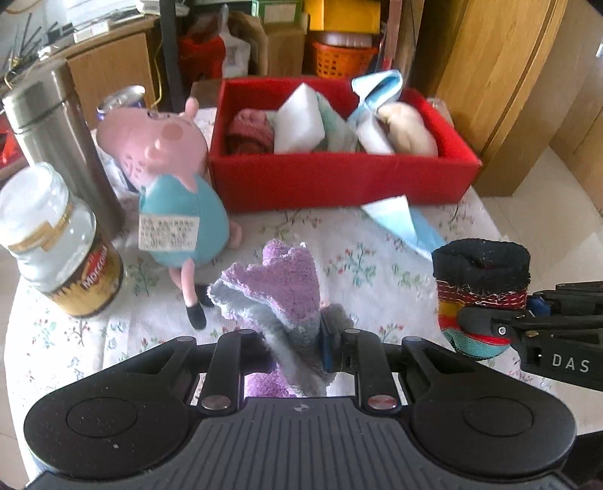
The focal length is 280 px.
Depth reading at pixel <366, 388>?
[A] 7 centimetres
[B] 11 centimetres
[A] 7 centimetres
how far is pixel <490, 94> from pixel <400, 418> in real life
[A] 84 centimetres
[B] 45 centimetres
[A] 84 centimetres
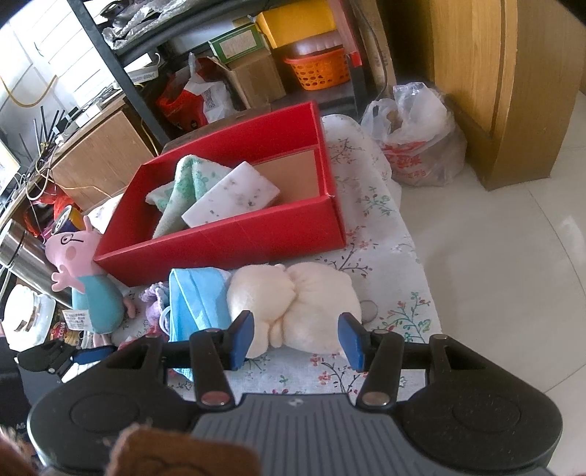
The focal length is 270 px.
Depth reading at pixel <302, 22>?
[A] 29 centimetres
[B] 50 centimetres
[B] 50 centimetres
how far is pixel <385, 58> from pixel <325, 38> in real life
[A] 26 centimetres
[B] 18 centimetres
[B] 18 centimetres
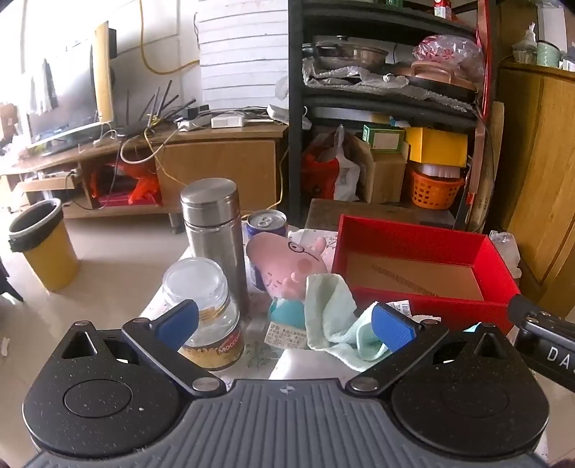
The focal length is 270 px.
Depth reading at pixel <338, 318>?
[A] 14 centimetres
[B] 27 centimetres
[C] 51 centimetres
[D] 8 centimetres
[B] 27 centimetres
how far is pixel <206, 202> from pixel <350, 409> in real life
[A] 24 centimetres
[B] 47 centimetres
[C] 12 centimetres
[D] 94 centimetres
[A] 24 centimetres
